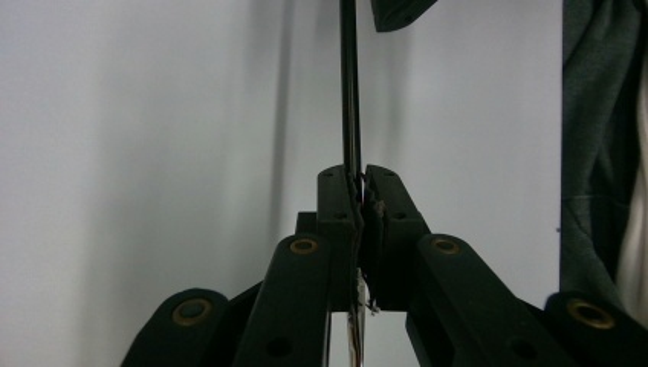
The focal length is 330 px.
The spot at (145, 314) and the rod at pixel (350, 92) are 17 cm apart.
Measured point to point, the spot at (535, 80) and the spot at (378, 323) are 17 cm apart.
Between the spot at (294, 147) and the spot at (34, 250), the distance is 15 cm.
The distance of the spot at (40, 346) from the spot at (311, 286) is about 20 cm.
